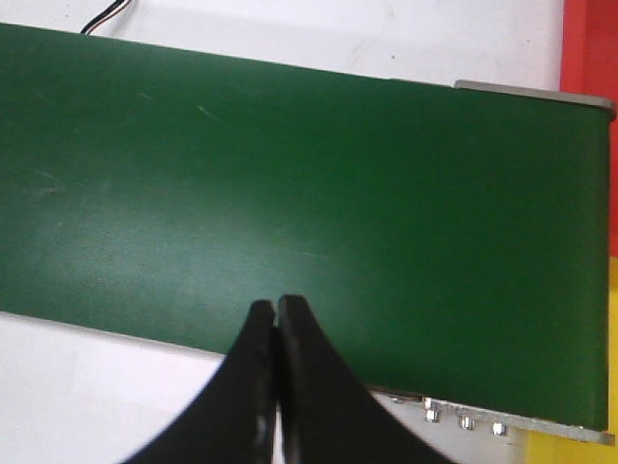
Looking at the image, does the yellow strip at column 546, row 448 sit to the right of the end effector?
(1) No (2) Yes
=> (2) Yes
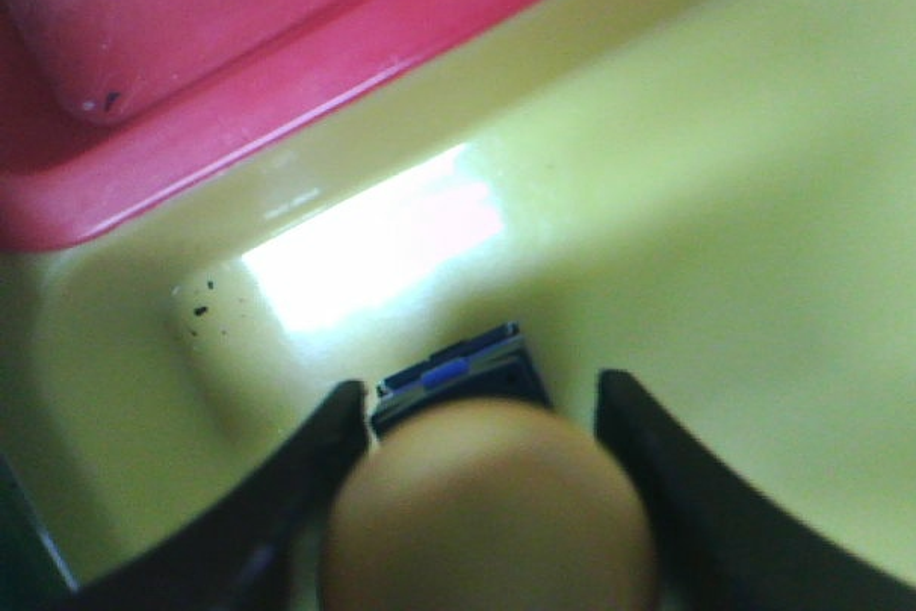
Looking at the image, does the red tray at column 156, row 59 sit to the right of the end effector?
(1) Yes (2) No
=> (2) No
